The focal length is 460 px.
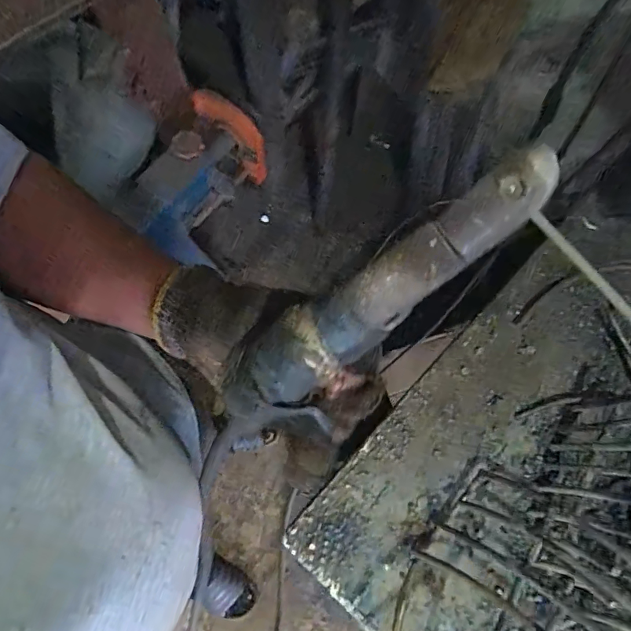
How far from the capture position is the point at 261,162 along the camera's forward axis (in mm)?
1046

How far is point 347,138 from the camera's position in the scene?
1318mm

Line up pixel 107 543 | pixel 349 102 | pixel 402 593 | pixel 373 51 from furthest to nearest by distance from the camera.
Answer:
1. pixel 349 102
2. pixel 373 51
3. pixel 402 593
4. pixel 107 543

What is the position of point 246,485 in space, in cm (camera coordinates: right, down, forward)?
(-17.6, 43.7, 118.9)

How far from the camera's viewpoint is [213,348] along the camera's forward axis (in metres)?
0.272

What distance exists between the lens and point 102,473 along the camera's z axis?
0.257m

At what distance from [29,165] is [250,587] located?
108.5cm

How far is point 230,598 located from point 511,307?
3.318 feet

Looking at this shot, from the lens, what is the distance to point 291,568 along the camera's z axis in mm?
1136

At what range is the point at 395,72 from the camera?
1.103m

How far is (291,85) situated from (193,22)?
295mm

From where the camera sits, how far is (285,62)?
1068mm

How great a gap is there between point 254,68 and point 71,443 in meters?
1.139

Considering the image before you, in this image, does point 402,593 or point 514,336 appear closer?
point 402,593

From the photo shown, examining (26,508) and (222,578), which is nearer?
(26,508)

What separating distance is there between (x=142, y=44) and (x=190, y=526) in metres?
0.934

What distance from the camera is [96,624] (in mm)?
233

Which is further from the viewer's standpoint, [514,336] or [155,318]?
[514,336]

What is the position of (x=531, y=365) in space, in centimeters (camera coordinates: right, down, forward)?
(18.5, 4.3, 39.8)

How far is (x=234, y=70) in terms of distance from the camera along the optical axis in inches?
48.30

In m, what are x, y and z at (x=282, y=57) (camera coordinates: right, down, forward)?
(-0.075, -0.595, 1.069)

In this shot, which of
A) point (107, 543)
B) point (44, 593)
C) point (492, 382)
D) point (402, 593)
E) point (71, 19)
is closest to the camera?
point (44, 593)

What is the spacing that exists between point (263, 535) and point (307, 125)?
107.2cm
